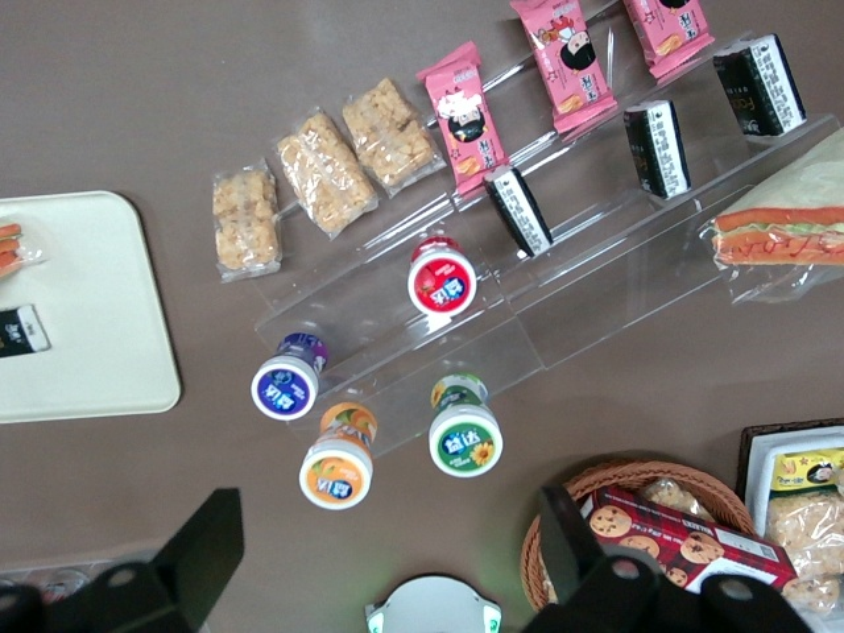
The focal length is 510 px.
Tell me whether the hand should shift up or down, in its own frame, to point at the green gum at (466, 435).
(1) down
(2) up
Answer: (1)
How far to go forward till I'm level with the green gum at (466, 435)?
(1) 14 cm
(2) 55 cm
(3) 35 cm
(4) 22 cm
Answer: (4)
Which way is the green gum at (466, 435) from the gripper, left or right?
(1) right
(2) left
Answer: (1)
